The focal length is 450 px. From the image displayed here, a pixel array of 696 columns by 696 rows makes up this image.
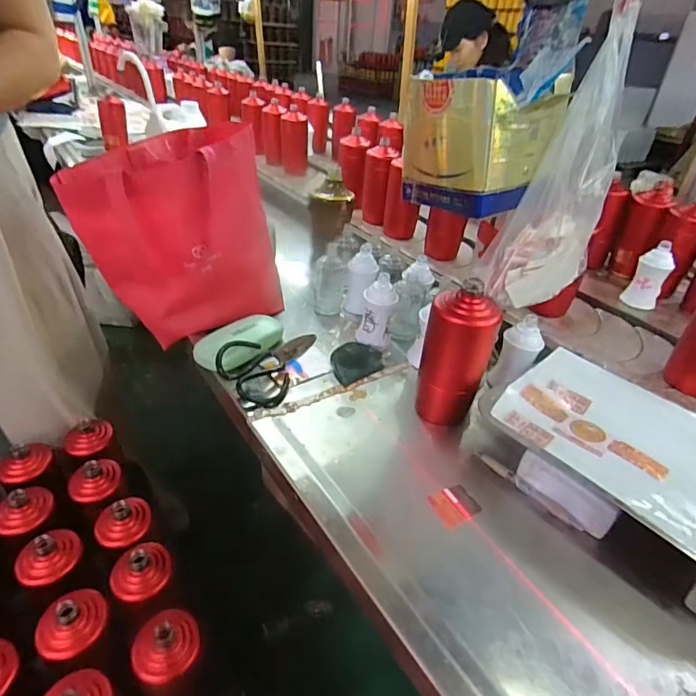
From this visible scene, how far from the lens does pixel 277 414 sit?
0.59 meters

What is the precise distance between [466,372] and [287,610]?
76.3 centimetres

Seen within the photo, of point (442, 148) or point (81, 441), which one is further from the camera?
point (81, 441)

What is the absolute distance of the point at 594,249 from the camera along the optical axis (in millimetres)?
1016

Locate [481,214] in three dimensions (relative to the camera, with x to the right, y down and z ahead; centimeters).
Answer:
(15.0, -15.0, 51.0)

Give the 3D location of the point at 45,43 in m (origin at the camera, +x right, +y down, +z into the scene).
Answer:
(-0.417, -0.419, 0.626)

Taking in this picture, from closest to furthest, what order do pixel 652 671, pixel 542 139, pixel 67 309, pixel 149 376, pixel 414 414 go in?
pixel 652 671 → pixel 542 139 → pixel 414 414 → pixel 67 309 → pixel 149 376

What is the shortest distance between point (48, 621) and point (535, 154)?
795 mm

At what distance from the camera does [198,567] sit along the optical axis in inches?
43.84

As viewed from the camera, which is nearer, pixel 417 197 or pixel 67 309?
pixel 417 197

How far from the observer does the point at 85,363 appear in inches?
33.82

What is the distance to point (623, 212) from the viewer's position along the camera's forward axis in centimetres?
94.4

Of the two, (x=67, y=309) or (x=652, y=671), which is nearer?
(x=652, y=671)

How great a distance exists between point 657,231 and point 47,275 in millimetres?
1121

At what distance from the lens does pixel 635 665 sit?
1.265ft

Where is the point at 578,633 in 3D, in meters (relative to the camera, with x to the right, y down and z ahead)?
(0.203, 0.252, 0.401)

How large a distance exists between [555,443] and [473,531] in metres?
0.15

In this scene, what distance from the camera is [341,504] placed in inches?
19.25

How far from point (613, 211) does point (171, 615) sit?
1.07 m

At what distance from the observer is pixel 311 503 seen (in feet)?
1.57

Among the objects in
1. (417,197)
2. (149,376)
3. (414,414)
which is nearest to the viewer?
(417,197)

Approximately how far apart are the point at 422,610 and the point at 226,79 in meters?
2.35

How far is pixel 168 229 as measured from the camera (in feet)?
2.03
